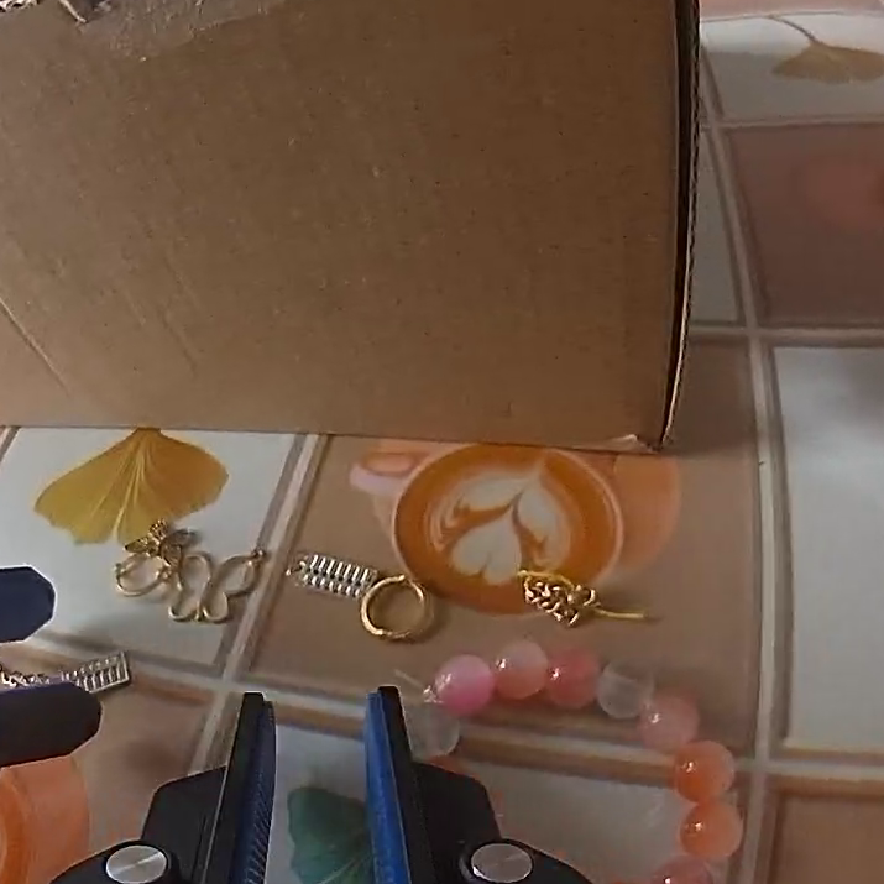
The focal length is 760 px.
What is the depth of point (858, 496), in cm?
12.5
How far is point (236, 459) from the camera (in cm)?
17.7
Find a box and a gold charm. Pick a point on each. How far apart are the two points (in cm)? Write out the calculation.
Box: at (351, 153), depth ≈ 10.2 cm
Gold charm: at (317, 573), depth ≈ 15.5 cm
Difference in the image plane ≈ 6.4 cm
Depth difference = 15.5 - 10.2 = 5.3 cm
Distance = √(difference in the image plane² + depth difference²) = √(6.4² + 5.3²) = 8.3 cm
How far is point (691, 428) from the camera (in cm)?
14.5
